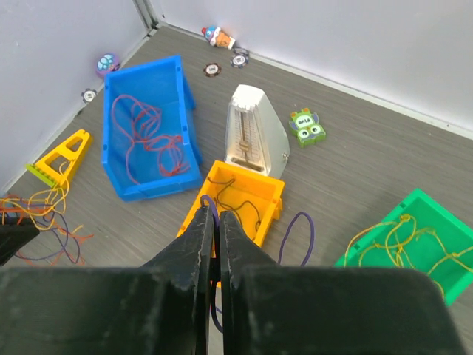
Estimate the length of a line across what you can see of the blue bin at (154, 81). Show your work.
Real size ≈ 25.2 cm
Opposite edges: (140, 65), (156, 197)
Apparent size = √((156 - 140)² + (197 - 65)²) = 133 px
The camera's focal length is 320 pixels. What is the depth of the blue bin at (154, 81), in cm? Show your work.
Depth = focal length × real size / apparent size = 320 × 25.2 / 133 = 60.6 cm
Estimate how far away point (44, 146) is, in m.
0.736
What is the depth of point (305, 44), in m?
0.623
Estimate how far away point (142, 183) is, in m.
0.618
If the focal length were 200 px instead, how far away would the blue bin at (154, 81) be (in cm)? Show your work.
Depth = focal length × real size / apparent size = 200 × 25.2 / 133 = 37.9 cm
